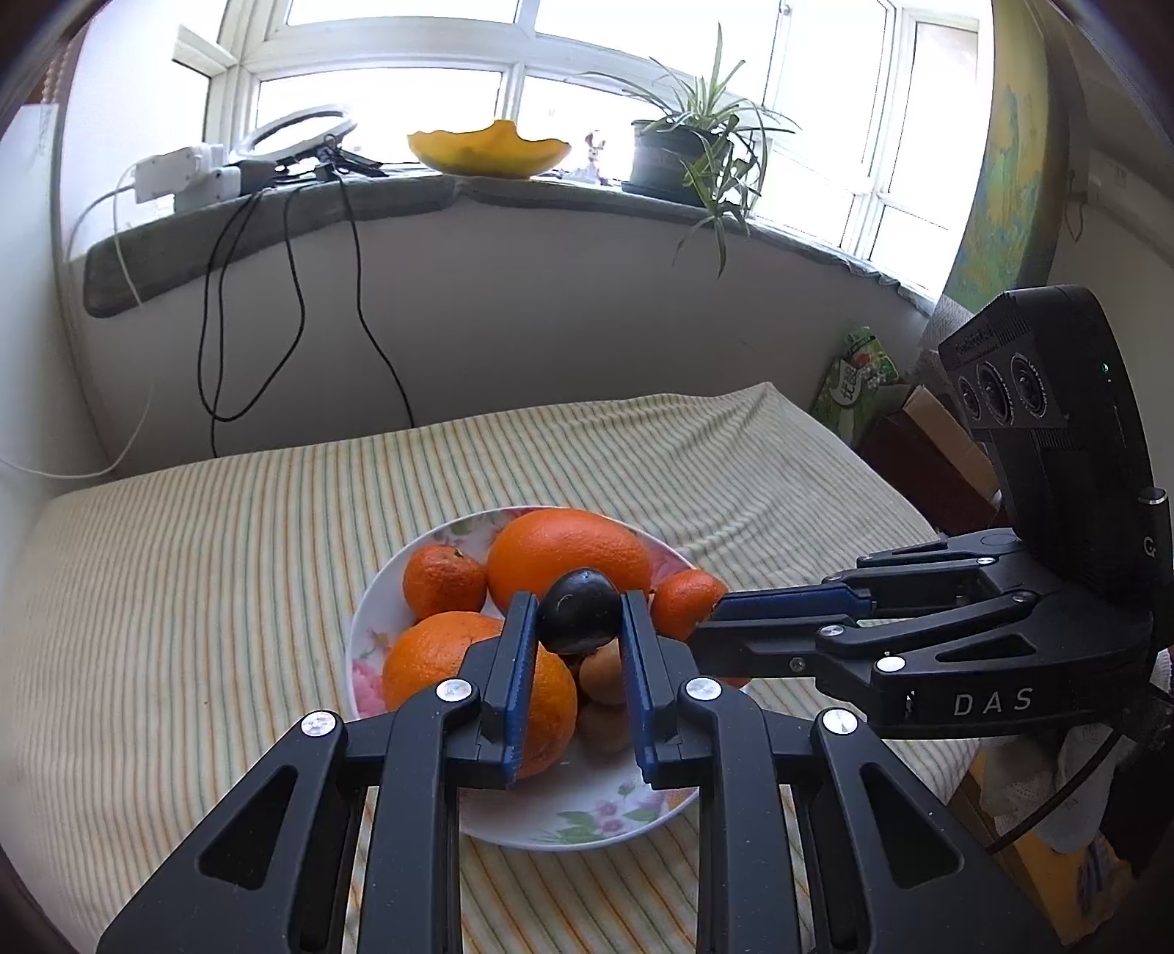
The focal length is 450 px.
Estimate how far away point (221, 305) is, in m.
0.30
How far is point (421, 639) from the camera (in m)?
0.14
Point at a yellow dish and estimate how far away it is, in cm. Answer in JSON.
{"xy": [489, 147], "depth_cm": 33.8}
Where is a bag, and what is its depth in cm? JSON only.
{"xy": [859, 375], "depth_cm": 69.3}
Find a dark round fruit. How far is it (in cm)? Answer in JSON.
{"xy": [578, 611], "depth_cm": 11.0}
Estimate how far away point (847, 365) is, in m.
0.73
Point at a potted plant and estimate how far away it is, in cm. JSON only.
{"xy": [683, 147], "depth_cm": 39.2}
